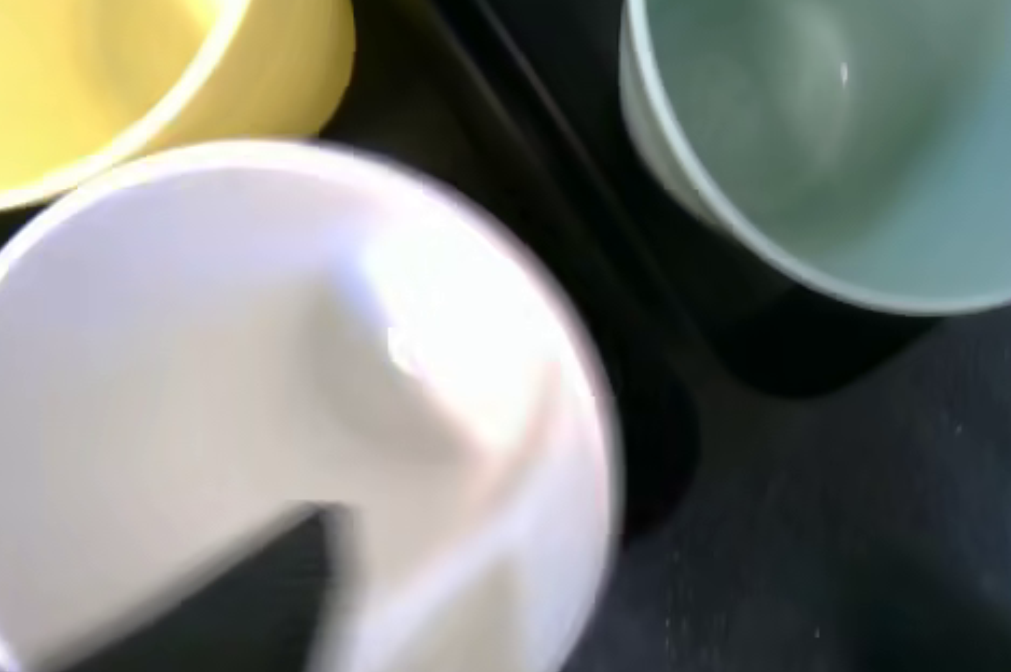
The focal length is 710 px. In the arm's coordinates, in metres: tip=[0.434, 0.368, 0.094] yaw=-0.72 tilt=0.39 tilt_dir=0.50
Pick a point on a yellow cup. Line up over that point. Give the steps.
Yellow cup: at (123, 35)
Spot straight below the gripper: (553, 415)
Error right in the picture ≈ -0.092 m
Error up in the picture ≈ 0.083 m
Picture right, in the arm's axes = (cos(yaw), sin(yaw)) = (cos(-0.72), sin(-0.72)) = (0.752, -0.659)
Picture up, in the arm's axes = (-sin(yaw), cos(yaw)) = (0.659, 0.752)
Move = error right × picture right + error up × picture up = -0.092 × (0.752, -0.659) + 0.083 × (0.659, 0.752) = (-0.014, 0.123) m
New position = tip + move = (0.434, 0.368) + (-0.014, 0.123) = (0.420, 0.491) m
Length of the move = √((-0.014)² + 0.123²) = 0.124 m
Lined up before moving (within 0.02 m)? 0.124 ≥ 0.02, so no
